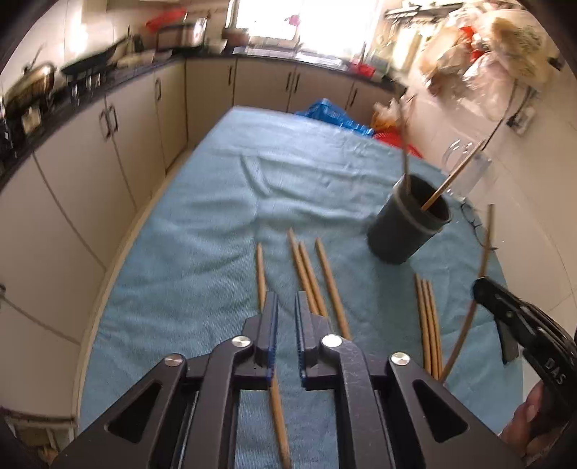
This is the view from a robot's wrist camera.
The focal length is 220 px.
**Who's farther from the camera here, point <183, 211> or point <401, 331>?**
Point <183, 211>.

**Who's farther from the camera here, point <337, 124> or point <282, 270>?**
Point <337, 124>.

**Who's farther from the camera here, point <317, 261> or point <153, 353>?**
Point <317, 261>.

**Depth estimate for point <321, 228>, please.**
29.5 cm.

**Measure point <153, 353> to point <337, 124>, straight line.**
88.5 cm.

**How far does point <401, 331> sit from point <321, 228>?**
17.0 cm.

